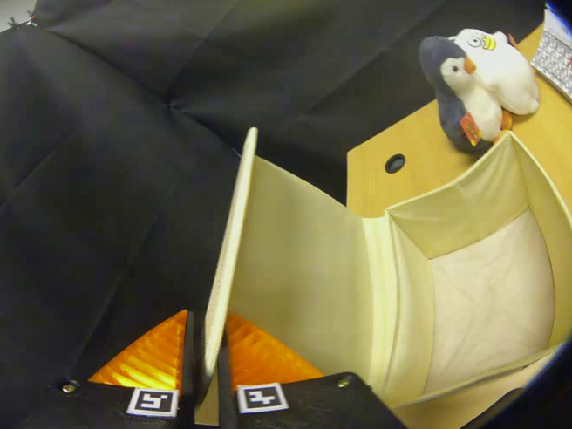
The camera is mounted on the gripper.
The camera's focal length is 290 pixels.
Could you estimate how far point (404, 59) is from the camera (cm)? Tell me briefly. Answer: Estimated at 60.9 cm.
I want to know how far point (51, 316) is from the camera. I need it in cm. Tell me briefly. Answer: Maybe 37.7 cm.
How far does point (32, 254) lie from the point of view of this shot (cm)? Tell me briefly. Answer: 39.0 cm, roughly.
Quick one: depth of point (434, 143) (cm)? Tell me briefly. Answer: Its depth is about 56.4 cm.
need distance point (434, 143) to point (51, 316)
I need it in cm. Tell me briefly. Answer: Roughly 89.1 cm in a straight line.
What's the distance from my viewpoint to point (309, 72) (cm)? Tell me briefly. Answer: Close to 68.8 cm.
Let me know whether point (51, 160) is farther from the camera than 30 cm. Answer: Yes.
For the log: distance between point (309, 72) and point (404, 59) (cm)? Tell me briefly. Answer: My estimate is 27.6 cm.
